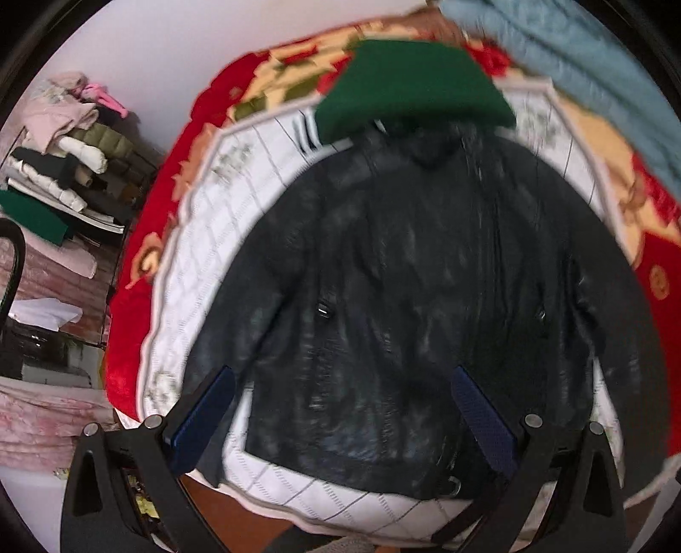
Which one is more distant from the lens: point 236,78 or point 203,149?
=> point 236,78
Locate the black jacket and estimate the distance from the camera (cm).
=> 409,298, 26 cm
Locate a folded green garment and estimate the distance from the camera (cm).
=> 412,86, 28 cm
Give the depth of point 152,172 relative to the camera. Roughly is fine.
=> 142 cm
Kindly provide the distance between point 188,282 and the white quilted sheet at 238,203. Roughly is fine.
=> 16 cm
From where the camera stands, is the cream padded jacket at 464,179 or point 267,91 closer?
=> no cream padded jacket visible
